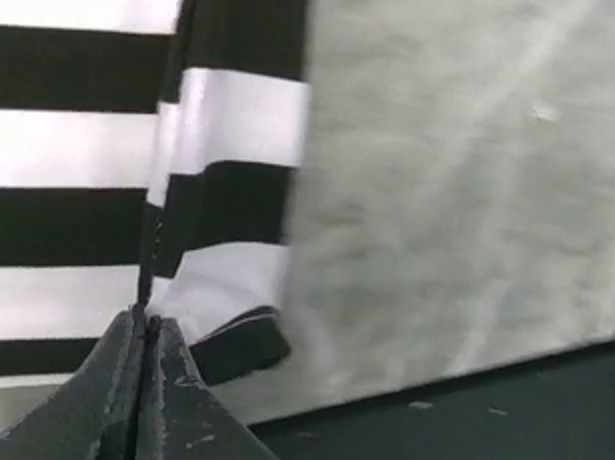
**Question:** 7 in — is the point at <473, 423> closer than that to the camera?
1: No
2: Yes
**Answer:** 1

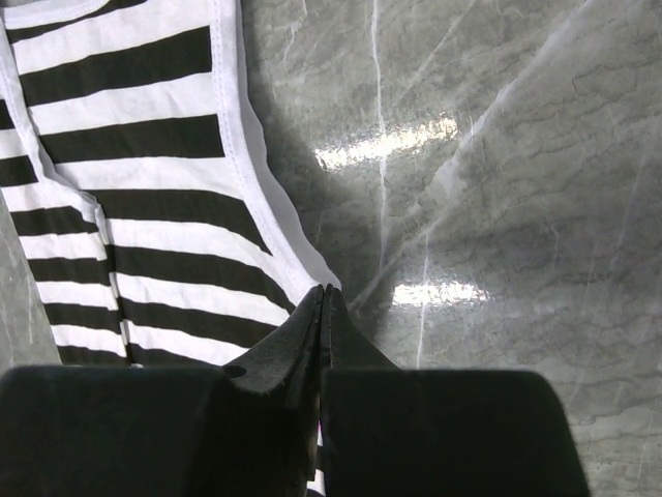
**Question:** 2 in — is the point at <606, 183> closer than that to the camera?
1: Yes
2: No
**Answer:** 2

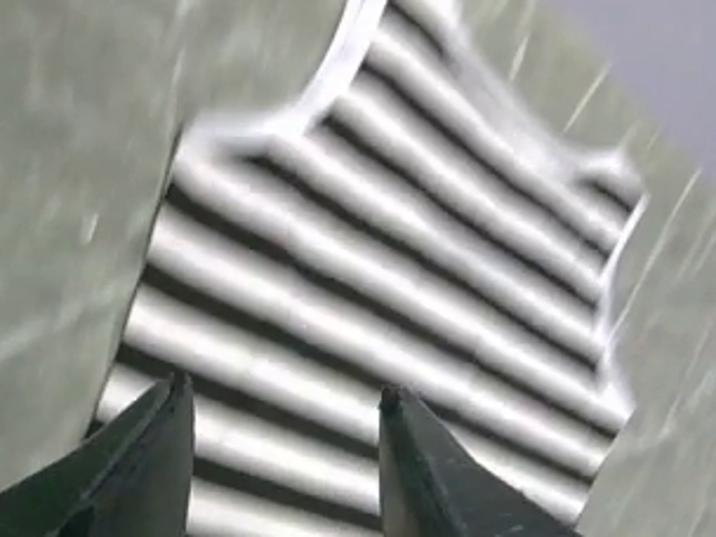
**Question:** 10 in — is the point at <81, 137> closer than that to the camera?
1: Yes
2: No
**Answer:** 2

